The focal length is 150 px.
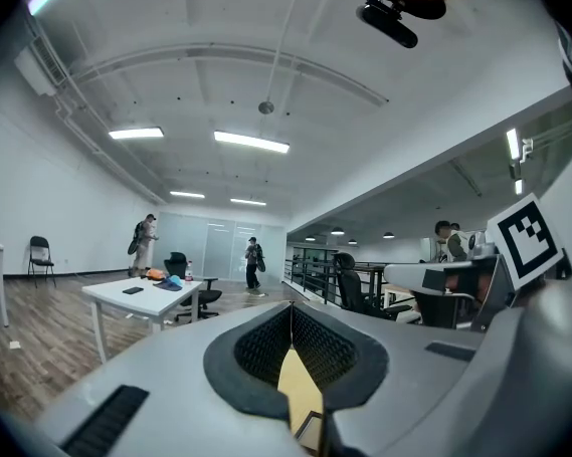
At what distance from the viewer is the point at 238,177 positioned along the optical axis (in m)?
5.13

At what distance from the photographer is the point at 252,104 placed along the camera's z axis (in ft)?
7.58

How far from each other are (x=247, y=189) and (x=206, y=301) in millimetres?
4719

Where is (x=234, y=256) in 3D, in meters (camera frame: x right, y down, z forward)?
(-2.027, 1.111, 5.798)

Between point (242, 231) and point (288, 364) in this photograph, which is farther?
point (242, 231)

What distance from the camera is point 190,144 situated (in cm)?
333.5

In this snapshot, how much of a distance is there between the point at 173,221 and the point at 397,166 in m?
6.95

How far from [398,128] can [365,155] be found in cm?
73.5

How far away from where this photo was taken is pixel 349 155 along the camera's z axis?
8.843 feet

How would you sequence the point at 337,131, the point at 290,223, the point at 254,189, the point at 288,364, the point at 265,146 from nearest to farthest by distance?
the point at 288,364 → the point at 265,146 → the point at 337,131 → the point at 254,189 → the point at 290,223

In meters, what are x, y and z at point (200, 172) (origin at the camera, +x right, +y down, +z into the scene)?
(-3.012, -1.977, 4.797)

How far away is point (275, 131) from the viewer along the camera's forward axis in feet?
9.75

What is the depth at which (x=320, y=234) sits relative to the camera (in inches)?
267.70

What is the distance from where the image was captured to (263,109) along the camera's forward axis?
1.62m

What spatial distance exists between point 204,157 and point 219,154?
0.54 metres

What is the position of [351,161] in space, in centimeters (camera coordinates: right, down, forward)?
(124.9, -130.2, 263.6)

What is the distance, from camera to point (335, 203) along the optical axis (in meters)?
3.10

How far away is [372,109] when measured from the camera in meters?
1.97

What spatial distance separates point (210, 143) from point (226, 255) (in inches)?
158.25

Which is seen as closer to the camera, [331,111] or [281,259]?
[331,111]

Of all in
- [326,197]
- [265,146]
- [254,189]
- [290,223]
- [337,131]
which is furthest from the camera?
[290,223]

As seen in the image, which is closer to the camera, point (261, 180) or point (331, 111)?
point (331, 111)

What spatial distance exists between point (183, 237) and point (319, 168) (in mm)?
5492
